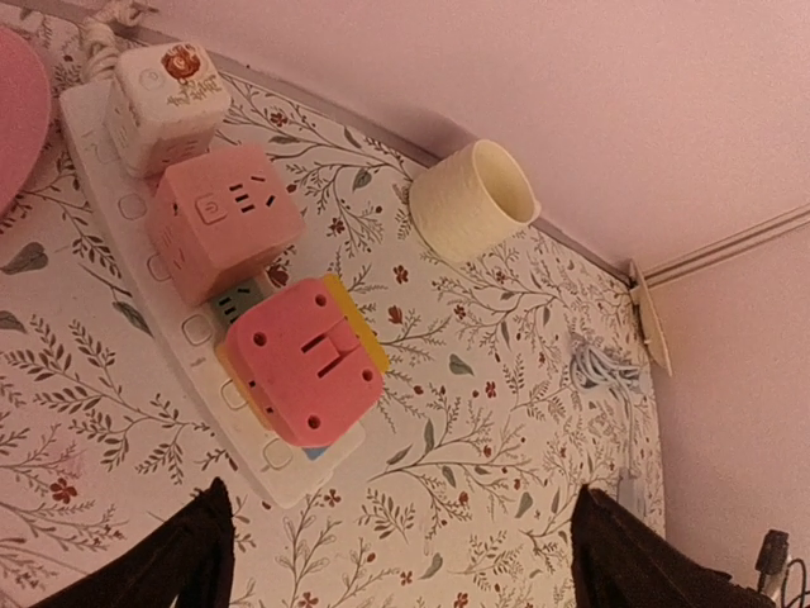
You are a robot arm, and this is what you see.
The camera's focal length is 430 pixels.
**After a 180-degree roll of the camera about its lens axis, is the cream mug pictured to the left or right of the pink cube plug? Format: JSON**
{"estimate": "left"}

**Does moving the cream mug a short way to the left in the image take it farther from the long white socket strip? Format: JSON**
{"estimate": "no"}

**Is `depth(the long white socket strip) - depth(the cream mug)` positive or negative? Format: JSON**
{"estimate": "negative"}

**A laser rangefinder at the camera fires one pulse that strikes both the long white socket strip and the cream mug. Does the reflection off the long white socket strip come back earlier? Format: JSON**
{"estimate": "yes"}

